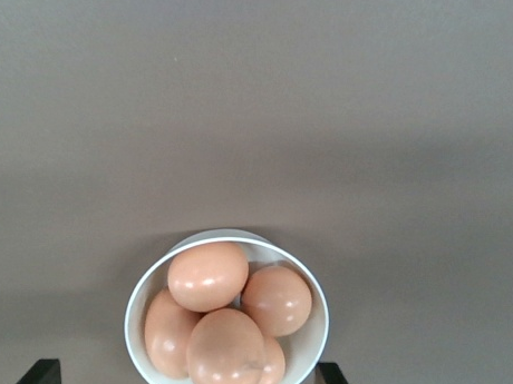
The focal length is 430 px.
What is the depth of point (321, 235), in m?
0.283
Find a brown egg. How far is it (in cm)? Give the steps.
Pixel: (225, 346)
Edges: (187, 356), (264, 356)
Size in the image = 264 - 187 = 77 px
Real size ≈ 4.0 cm
Depth = focal length × real size / size in the image = 430 × 4.0 / 77 = 22.3 cm
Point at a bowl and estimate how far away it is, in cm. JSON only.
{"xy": [302, 346], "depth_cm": 26.7}
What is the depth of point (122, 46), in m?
0.241
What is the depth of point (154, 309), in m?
0.260
